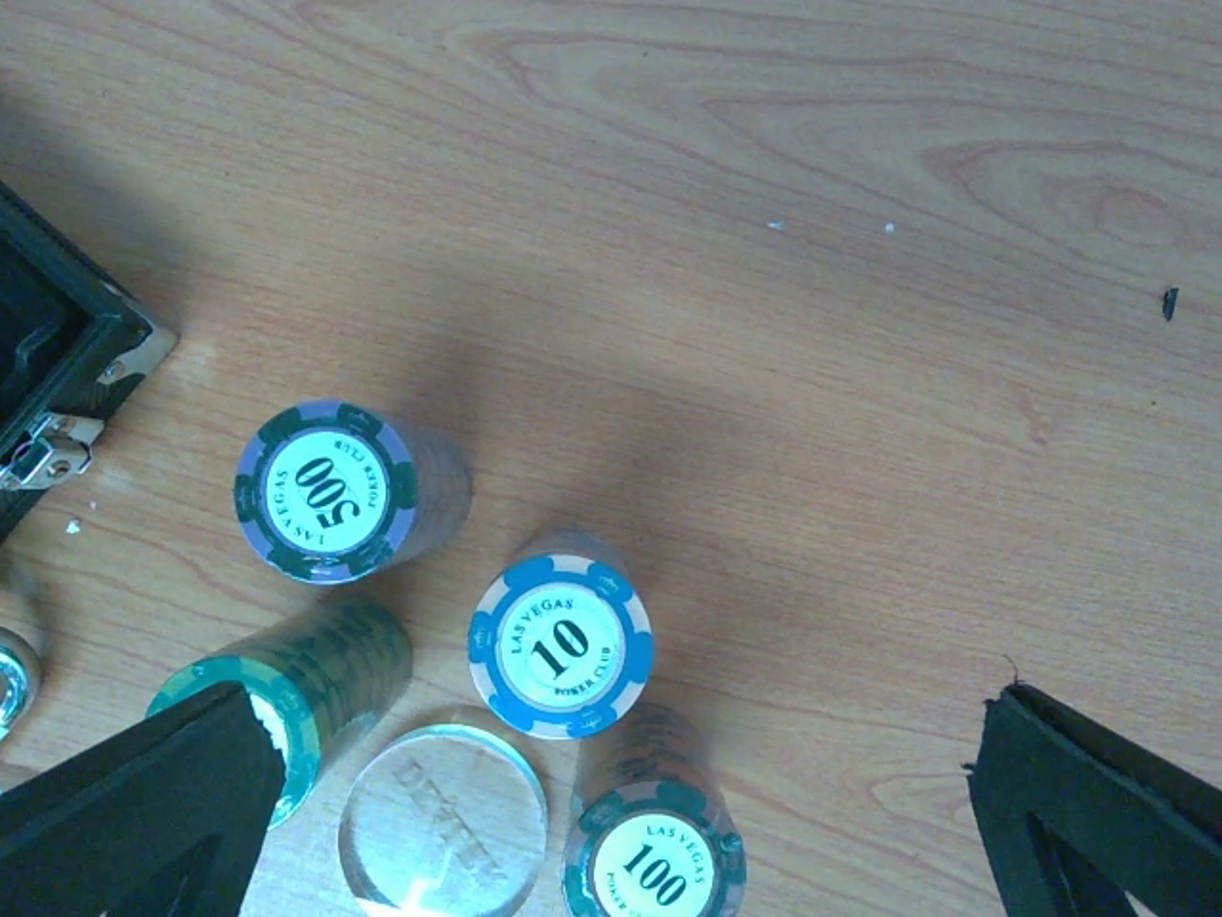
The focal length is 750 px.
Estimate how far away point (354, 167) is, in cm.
23.3
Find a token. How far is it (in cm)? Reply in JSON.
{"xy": [558, 639], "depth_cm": 16.1}
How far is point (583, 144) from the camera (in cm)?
23.3
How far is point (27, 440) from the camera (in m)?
0.196
